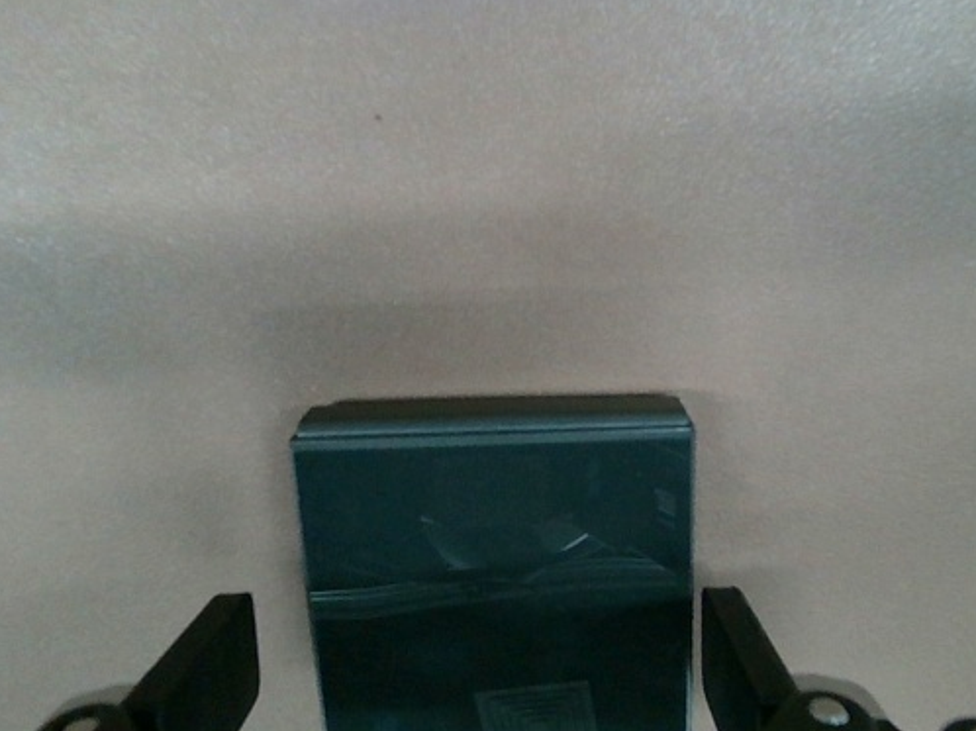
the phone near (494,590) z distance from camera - 14.0 cm
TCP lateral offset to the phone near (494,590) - right by 0.4 cm
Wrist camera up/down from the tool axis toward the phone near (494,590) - up
